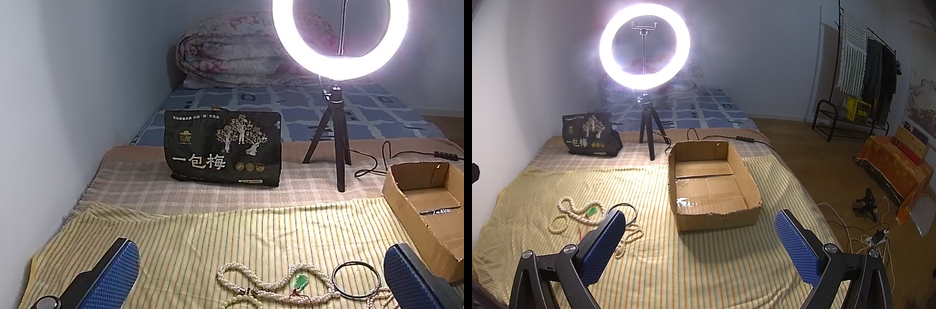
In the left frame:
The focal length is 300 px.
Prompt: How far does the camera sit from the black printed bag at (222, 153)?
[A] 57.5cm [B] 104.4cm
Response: A

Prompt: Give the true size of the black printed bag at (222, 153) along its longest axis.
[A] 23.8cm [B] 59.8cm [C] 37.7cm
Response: A

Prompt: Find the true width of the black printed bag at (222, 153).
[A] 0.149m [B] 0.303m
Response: A

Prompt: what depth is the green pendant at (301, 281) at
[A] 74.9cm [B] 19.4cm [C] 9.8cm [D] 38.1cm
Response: D

